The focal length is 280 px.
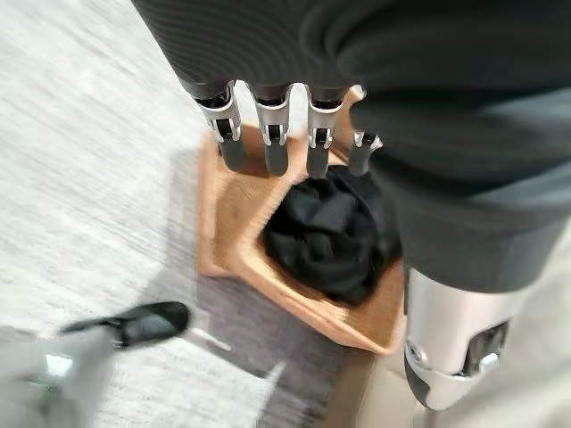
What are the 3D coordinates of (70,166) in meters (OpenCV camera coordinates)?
(-0.378, -0.105, 0.473)

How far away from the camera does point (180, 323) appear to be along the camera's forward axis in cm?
47.9

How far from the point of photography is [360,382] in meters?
0.423

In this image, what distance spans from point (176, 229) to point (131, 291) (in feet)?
0.422

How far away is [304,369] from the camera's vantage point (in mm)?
578

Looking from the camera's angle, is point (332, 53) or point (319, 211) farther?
point (319, 211)

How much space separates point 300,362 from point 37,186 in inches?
22.30

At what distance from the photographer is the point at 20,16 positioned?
1.572 ft

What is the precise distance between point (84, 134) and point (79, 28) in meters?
0.214

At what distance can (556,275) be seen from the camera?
41.6cm

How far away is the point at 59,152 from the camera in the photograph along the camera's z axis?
0.470 metres

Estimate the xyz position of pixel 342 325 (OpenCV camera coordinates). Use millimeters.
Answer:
(73, 143, 403)

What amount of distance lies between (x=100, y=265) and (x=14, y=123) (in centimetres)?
27.0

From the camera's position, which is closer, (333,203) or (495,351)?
(495,351)

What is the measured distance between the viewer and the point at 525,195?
0.048 m

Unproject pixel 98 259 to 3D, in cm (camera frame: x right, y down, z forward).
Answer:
(-32.3, 5.4, 46.4)

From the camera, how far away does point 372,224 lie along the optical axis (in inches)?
17.69

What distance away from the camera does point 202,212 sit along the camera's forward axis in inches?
20.03

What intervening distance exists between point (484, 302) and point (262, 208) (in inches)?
13.03

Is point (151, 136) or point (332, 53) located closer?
point (332, 53)

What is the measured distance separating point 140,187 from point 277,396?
47.8cm
